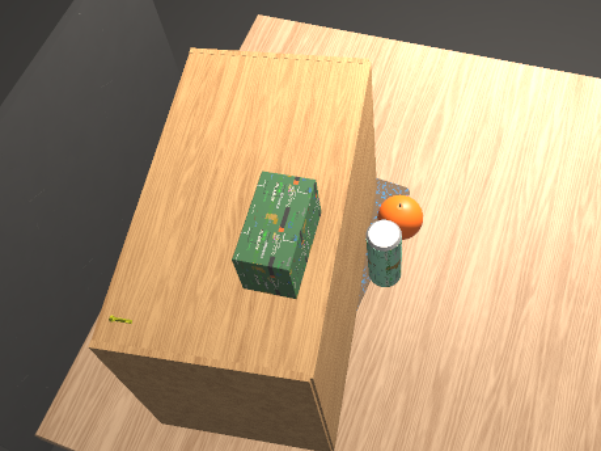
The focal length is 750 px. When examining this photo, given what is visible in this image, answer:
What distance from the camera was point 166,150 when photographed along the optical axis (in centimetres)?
100.7

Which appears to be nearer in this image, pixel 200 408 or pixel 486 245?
pixel 200 408

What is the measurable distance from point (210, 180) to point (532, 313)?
0.554m

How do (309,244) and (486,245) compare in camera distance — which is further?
(486,245)

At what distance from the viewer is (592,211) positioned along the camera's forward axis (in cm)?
125.7

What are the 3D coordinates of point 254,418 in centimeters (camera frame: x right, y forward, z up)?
(-6.2, 101.6, -25.8)

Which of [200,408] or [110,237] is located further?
[110,237]

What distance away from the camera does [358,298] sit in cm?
121.0

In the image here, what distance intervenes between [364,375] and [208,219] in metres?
0.384

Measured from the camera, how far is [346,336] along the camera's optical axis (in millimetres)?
1102

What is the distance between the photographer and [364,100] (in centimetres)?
101.9

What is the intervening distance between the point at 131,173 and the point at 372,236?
85.1 cm

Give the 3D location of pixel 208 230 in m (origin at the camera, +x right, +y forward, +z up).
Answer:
(-0.115, 0.937, -0.006)

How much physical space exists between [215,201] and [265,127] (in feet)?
0.419

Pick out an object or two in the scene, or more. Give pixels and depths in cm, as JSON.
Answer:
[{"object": "box", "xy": [278, 235], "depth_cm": 83.6}, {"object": "can", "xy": [384, 253], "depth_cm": 112.1}]

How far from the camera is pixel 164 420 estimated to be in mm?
1130

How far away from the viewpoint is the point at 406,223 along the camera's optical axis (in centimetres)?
121.4

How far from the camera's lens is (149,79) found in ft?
5.753
